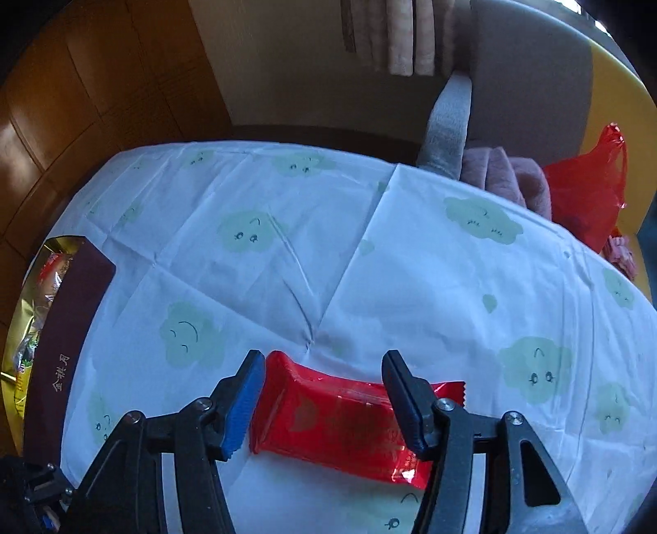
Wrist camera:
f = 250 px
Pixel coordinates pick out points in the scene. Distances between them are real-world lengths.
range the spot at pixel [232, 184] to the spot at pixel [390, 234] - 17.1 cm.
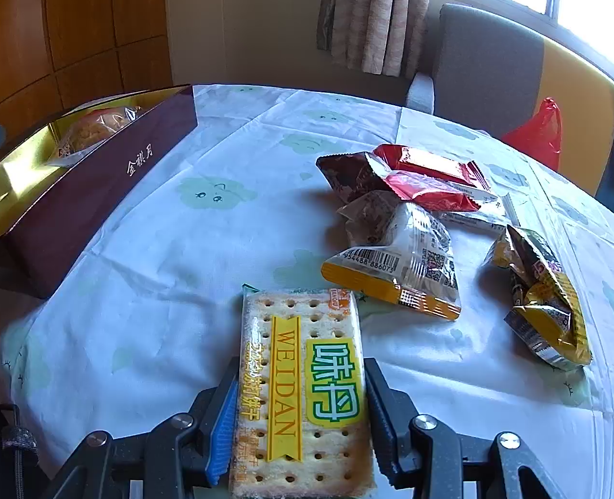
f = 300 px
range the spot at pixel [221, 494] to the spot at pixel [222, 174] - 22.9 cm.
